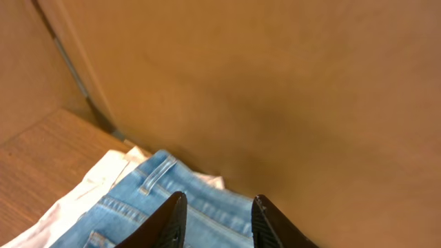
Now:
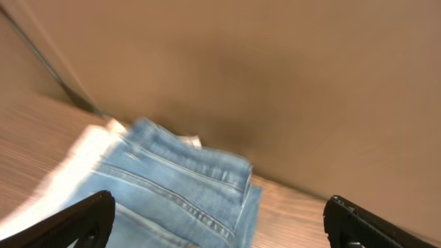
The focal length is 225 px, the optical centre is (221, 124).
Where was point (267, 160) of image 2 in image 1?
[297, 214]
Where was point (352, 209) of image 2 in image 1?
on the gripper
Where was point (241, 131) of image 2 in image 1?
[270, 177]
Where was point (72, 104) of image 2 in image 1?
[97, 125]
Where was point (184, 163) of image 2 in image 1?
[201, 208]
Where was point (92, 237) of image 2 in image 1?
on the gripper
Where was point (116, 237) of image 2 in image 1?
out of view
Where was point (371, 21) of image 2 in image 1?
out of view
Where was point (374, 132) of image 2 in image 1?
out of view
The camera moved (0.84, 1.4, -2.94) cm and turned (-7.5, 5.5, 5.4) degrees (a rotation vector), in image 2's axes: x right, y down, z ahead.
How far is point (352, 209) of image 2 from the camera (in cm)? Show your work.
Match in image 1: it moves with the camera, so can't triangulate
Estimated depth ≈ 7.8 cm
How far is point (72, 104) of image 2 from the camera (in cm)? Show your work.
Match in image 1: (97, 125)
Lens distortion: small
Without the rotation = (97, 125) rotated by (7.5, -5.5, -5.4) degrees = (66, 108)
Parallax in x = 66 - 72 = -6 px, too small to triangulate
Estimated depth ≈ 51.2 cm
